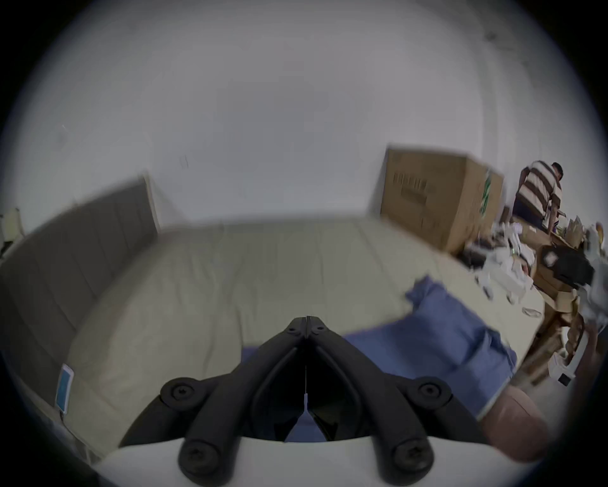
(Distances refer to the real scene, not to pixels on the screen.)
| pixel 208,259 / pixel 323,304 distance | 46.6 cm |
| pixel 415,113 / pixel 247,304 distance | 153.6 cm |
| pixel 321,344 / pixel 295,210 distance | 103.7 cm |
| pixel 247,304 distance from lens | 44.2 cm |
